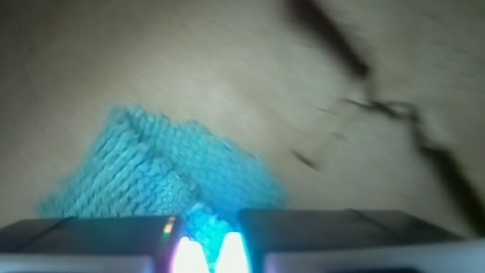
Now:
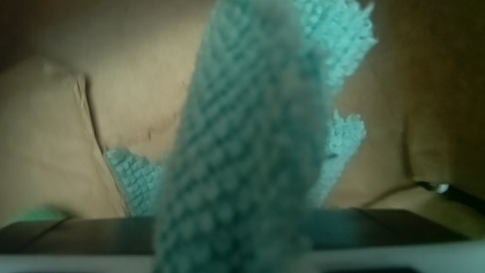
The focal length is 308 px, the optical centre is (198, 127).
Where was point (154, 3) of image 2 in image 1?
[130, 0]
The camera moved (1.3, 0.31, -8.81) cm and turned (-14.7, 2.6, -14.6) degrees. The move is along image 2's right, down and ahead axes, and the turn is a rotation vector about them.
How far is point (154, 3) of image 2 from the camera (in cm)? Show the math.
Same point in image 1: (130, 0)
Lens distortion: small
Without the rotation = (130, 0) rotated by (14.7, -2.6, 14.6) degrees = (154, -126)
Parallax in y = -126 - 3 = -129 px
Pixels from centre = -126 - 127 = -253 px
Depth = (focal length * move down - pixels from centre * move ahead) / parallax = (308 * 0.31 - (-253) * (-8.81)) / (-129) = (95.48 - 2228.93) / (-129) = -2133.45 / (-129) = 16.5 cm
